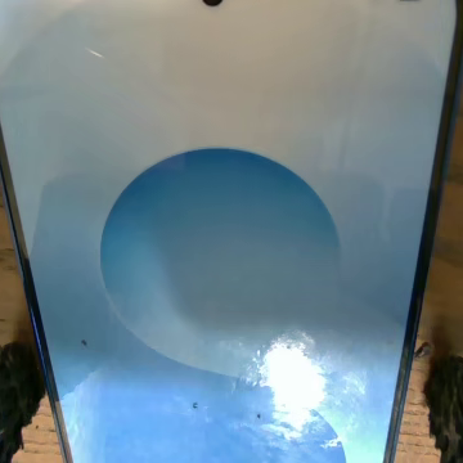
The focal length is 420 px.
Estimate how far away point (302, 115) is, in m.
0.065
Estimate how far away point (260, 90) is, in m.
0.064
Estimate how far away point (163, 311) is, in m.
0.079
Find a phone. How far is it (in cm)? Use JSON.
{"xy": [221, 130], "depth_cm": 6.6}
